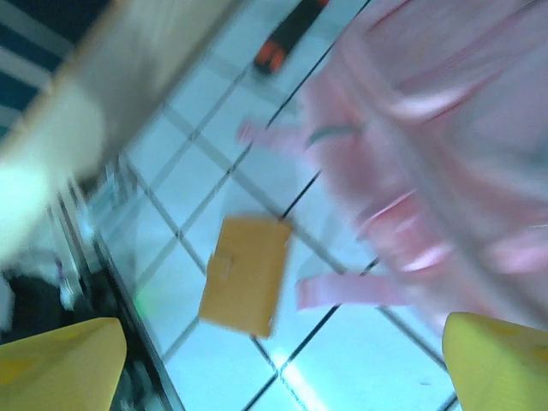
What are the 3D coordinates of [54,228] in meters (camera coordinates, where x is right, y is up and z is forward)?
(-0.369, -0.032, 0.564)

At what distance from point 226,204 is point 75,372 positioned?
1.024 feet

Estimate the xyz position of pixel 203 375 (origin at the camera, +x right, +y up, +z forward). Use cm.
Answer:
(-6.7, -15.9, 32.1)

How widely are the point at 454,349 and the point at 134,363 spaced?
1.165ft

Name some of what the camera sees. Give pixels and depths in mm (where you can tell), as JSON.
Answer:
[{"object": "bag", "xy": [446, 128]}, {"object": "tan case", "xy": [246, 274], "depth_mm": 312}]

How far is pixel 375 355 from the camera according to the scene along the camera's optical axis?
252mm

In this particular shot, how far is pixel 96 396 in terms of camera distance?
0.081 m

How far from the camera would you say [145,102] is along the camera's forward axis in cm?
58.5

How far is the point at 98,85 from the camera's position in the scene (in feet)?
1.735

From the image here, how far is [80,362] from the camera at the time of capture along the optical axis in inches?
2.97

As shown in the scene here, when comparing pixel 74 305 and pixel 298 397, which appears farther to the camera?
pixel 74 305

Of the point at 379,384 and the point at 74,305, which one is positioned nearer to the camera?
the point at 379,384

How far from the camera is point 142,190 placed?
1.559 feet

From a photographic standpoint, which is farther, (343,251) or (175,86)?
(175,86)

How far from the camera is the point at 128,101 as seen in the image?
0.569 m

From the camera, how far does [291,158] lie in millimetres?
358

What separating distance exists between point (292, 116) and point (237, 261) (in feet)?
0.566

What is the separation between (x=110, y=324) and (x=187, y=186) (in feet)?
1.159
